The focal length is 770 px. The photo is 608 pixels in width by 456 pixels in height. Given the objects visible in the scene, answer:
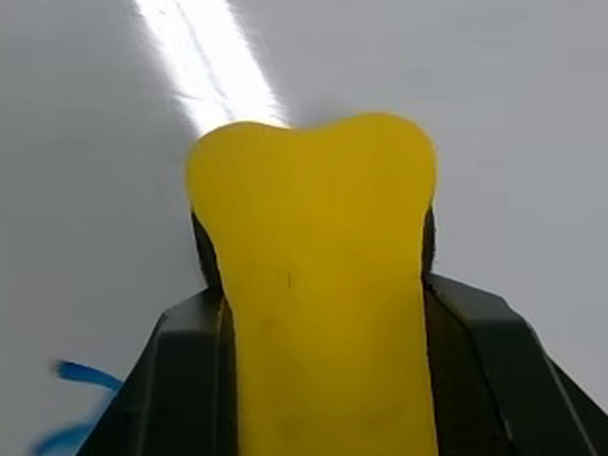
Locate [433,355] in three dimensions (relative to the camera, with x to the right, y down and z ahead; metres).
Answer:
(0.015, 0.015, 0.089)

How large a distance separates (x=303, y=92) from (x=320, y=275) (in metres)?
0.05

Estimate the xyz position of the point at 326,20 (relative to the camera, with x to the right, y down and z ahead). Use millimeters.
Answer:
(4, -37, 138)

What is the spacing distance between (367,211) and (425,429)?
0.090 ft

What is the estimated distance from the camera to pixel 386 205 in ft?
0.32

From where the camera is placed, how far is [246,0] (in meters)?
0.14

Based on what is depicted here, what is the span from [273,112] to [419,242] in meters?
0.05

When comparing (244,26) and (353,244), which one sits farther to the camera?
(244,26)

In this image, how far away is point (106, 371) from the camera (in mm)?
122

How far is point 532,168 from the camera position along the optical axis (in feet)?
0.45

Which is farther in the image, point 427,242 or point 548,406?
point 427,242

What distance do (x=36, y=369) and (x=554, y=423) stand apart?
0.273 ft

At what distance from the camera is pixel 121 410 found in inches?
2.79

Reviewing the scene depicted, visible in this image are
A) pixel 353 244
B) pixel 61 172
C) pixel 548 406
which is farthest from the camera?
pixel 61 172

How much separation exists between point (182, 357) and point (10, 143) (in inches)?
2.68

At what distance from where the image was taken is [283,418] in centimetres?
8.6

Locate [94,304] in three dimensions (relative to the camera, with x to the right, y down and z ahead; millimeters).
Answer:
(-34, 13, 123)

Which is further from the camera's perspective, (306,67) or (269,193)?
(306,67)

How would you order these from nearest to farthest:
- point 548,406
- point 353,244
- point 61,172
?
1. point 548,406
2. point 353,244
3. point 61,172

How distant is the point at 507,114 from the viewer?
0.14 metres

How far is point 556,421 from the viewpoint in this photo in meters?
0.07

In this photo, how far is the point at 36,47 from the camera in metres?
0.13

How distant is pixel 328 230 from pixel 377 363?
1.8 centimetres
